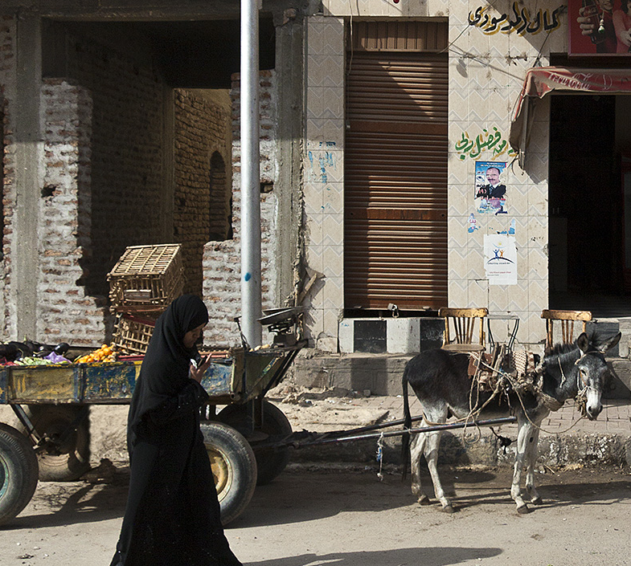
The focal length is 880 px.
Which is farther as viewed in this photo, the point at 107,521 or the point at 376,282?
the point at 376,282

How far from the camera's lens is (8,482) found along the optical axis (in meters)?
5.82

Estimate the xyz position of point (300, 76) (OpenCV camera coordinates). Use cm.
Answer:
(-18, -239, 1026)

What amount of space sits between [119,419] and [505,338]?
15.0ft

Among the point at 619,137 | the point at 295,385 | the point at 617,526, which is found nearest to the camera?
the point at 617,526

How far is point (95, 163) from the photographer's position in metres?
11.0

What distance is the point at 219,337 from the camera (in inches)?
411

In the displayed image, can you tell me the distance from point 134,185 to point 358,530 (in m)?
7.71

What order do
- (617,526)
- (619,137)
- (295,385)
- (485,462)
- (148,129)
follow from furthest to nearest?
(619,137) > (148,129) > (295,385) > (485,462) > (617,526)

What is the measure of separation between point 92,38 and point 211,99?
5.56 m

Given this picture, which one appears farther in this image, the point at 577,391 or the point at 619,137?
the point at 619,137

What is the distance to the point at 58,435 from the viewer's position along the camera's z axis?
6.84 metres

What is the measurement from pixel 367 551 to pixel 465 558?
0.60m

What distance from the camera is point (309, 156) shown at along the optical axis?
10.3 meters

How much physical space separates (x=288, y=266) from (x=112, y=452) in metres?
3.32

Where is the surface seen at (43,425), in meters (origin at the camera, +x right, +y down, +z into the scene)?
(-2.16, 1.13, 7.00)

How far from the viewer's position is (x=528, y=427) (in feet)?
21.1

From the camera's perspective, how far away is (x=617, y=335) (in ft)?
19.7

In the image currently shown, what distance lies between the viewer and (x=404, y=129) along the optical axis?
34.2 feet

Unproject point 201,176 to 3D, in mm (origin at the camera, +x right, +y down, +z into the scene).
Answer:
(-2031, -1902, 15747)

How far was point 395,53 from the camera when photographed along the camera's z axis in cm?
1037

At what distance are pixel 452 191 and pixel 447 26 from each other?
1906 mm

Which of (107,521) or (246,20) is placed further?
(246,20)
